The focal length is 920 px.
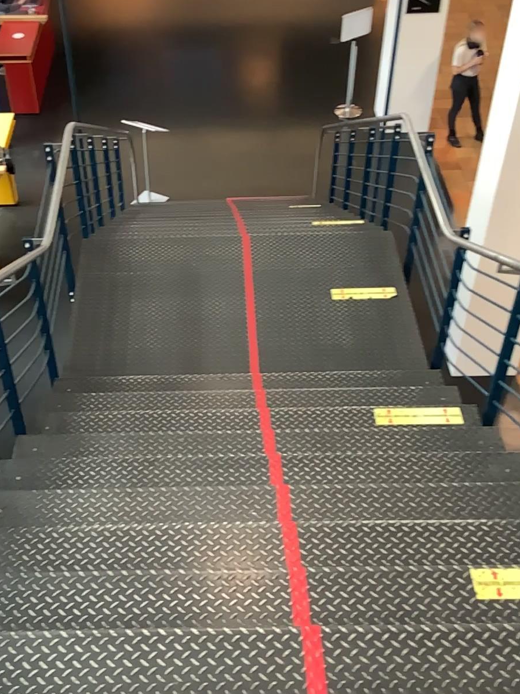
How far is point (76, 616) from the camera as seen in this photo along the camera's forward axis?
8.54 feet

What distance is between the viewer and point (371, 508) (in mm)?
3379

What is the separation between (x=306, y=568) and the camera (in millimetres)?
2970

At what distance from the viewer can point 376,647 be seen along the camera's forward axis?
98.1 inches

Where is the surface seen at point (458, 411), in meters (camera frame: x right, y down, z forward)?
(0.93, 0.30, 4.41)

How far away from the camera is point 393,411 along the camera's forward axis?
14.5ft

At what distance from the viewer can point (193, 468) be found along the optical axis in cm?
379

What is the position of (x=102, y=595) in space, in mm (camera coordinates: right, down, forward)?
(-467, 733, 2728)

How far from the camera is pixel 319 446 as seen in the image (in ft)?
13.3

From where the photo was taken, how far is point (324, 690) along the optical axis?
232 cm

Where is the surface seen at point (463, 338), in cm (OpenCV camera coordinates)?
(102, -5, 472)

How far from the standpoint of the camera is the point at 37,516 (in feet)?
10.8
